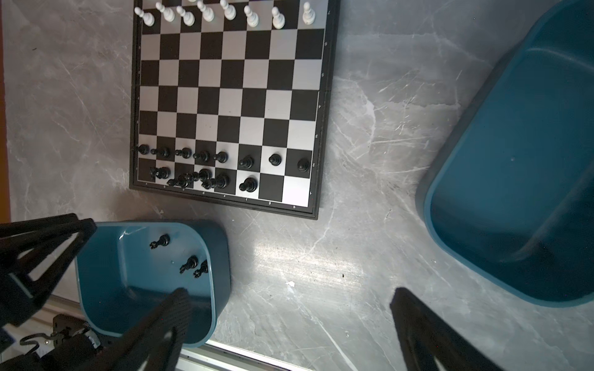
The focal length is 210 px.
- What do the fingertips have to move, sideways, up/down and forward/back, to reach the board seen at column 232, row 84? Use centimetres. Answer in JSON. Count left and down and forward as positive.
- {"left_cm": 7.8, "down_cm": -6.8, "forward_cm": 26.0}
